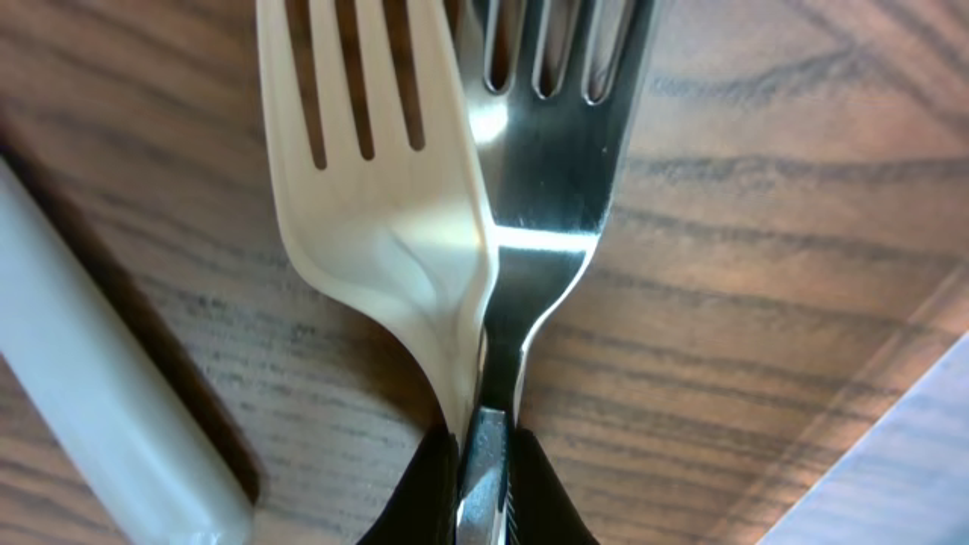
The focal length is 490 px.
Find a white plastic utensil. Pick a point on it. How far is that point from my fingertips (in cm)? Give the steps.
Where the fingertips would meet: pixel (481, 448), depth: about 9.5 cm
White plastic utensil: pixel (382, 217), depth: about 7.7 cm
Forward = object depth - fingertip depth = 7.7 - 9.5 = -1.8 cm
Right of the fingertips: about -1.5 cm
Down from the fingertips: about -4.3 cm
Distance = sqrt(forward^2 + right^2 + down^2) = sqrt((-1.8)^2 + (-1.5)^2 + (-4.3)^2) = 4.9 cm
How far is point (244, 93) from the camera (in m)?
0.070
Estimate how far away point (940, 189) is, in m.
0.086
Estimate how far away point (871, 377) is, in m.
0.101
